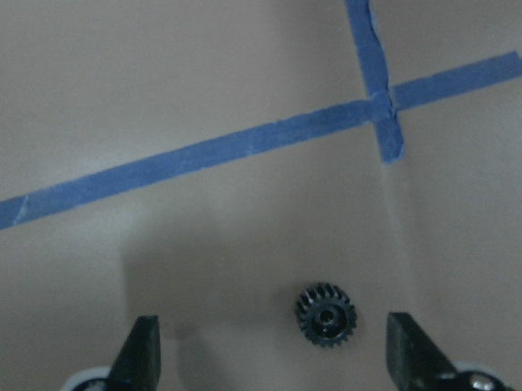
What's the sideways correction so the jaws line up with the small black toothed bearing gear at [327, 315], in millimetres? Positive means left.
-22
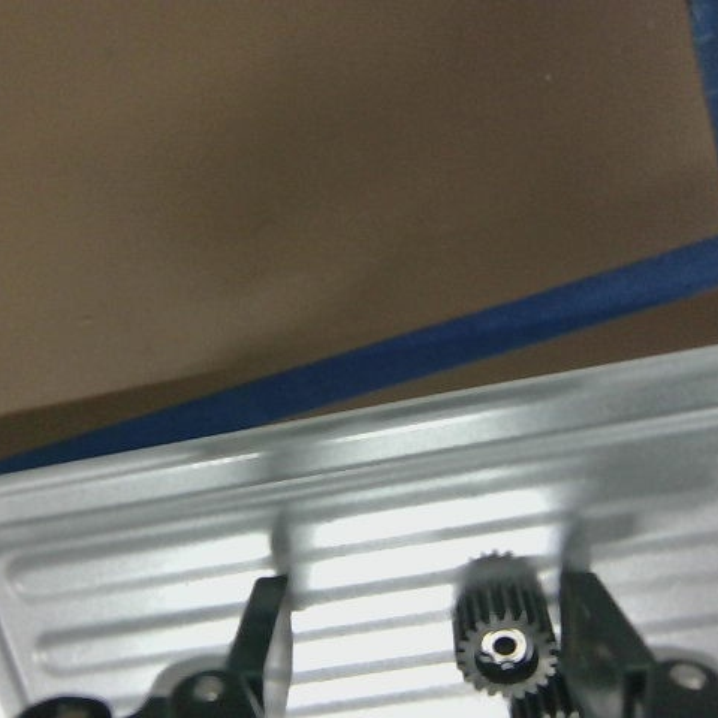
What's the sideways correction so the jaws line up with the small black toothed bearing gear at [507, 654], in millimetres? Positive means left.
-18
